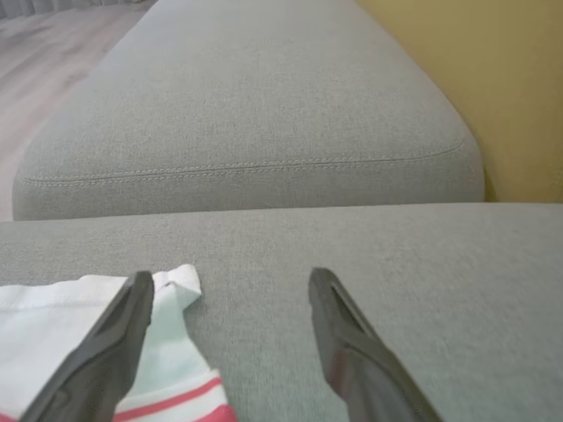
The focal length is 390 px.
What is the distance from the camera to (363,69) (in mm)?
545

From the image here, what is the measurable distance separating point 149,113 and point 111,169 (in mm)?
89

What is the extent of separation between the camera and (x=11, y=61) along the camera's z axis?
199.3cm

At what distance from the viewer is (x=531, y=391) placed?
17.0 centimetres

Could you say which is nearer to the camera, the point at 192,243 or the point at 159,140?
the point at 192,243

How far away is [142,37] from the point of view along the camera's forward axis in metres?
0.742

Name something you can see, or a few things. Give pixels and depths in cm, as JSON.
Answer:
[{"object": "yellow wall", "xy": [546, 56], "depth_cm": 39.9}, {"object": "white sleeve", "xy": [20, 329], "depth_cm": 17.1}]

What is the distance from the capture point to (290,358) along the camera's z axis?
0.177m

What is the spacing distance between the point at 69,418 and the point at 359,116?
433 mm

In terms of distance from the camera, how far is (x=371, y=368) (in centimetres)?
7.5

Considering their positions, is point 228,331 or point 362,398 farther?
point 228,331

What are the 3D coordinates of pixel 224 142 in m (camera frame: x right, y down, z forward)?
(-0.063, -0.074, 0.426)

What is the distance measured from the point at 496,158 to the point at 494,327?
324 millimetres

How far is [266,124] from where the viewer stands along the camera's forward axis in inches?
17.35

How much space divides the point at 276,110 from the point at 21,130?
1.252m

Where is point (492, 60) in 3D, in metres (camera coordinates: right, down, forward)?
(0.232, -0.166, 0.480)

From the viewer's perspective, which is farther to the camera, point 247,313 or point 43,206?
point 43,206

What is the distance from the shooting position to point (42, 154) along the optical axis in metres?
0.440
